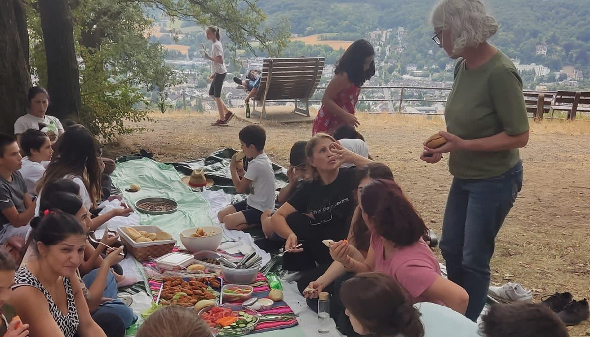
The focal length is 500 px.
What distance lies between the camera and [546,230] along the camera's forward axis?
15.5 feet

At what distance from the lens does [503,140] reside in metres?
2.42

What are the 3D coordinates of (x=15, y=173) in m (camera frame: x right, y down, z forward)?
(-2.01, 0.04, 3.64)

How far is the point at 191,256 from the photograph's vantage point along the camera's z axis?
11.8 feet

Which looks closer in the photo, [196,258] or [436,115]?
[196,258]

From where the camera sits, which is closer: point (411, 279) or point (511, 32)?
point (411, 279)

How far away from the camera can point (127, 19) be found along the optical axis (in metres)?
9.52

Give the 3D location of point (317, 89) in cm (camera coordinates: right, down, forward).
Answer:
(48, -170, 1089)

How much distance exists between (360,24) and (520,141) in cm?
2281

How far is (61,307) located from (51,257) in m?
0.25

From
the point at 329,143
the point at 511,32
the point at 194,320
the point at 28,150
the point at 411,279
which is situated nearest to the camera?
the point at 194,320

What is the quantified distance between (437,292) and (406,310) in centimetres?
36

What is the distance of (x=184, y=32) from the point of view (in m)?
16.2

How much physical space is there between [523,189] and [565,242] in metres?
1.72

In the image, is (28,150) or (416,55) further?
(416,55)

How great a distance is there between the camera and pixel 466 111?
252cm

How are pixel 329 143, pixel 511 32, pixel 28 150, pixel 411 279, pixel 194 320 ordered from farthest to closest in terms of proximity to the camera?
pixel 511 32
pixel 28 150
pixel 329 143
pixel 411 279
pixel 194 320

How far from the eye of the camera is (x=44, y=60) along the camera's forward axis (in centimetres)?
684

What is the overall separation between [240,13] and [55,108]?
4.93 m

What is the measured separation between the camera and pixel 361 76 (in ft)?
13.7

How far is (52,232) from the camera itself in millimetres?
2115

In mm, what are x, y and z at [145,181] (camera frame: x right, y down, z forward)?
(-1653, 142, 5590)

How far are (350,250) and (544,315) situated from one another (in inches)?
56.5
